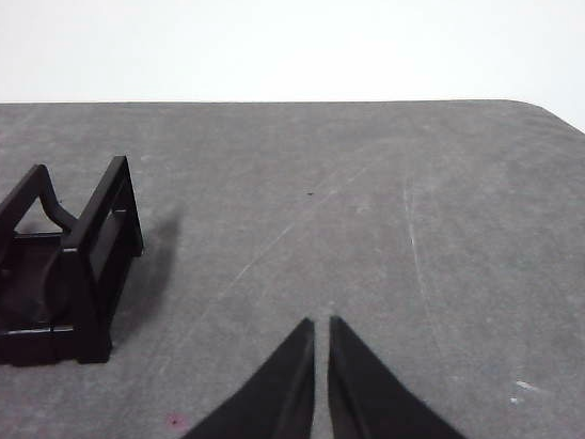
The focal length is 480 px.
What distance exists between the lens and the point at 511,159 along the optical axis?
539 mm

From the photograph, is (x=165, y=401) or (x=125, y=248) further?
(x=125, y=248)

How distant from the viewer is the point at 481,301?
12.85 inches

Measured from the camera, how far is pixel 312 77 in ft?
2.272

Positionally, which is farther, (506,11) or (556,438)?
(506,11)

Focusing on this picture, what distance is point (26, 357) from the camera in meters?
0.280

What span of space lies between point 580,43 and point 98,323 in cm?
73.8

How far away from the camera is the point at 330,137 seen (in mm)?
594

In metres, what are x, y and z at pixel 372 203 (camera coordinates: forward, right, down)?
(0.448, 0.075, -0.015)

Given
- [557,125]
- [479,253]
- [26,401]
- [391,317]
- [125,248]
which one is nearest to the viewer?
[26,401]

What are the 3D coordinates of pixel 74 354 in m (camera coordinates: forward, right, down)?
(0.282, -0.123, 0.076)

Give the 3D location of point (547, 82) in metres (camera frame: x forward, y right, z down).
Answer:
(0.712, 0.386, -0.207)

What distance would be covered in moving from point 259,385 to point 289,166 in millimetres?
440

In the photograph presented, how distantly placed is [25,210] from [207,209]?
0.155 m

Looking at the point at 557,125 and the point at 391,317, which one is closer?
the point at 391,317

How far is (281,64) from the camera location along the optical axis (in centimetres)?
68.2

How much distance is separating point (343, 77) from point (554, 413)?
547mm

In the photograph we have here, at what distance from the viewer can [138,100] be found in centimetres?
69.8

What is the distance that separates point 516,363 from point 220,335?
0.583ft

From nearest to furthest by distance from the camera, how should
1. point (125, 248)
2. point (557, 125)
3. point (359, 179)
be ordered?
point (125, 248)
point (359, 179)
point (557, 125)

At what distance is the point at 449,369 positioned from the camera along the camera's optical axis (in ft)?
0.903

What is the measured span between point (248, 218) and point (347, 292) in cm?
12.8

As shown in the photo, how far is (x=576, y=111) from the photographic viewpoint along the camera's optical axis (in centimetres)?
73.4
